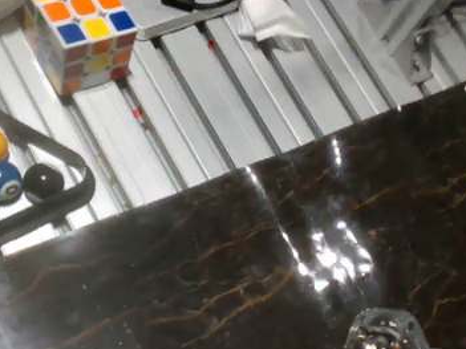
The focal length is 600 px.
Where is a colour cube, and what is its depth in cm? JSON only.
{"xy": [78, 28], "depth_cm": 40.2}
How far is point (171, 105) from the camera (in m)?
0.475
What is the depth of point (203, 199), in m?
0.447
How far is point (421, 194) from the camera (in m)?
0.537
